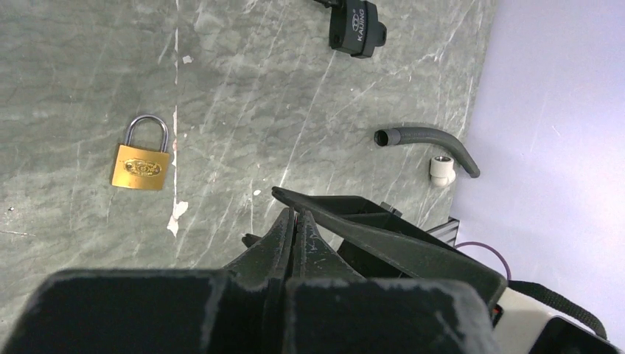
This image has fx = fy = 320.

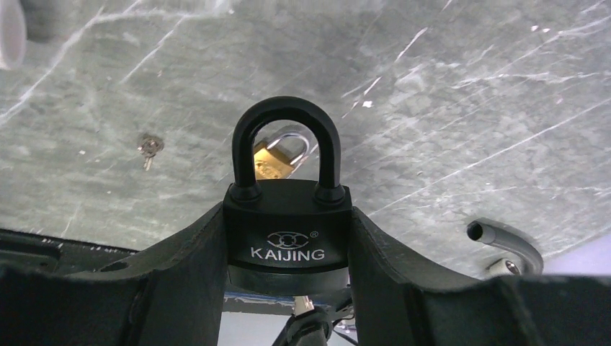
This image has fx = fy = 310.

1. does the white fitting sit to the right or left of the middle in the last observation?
left
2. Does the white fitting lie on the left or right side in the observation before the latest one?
right
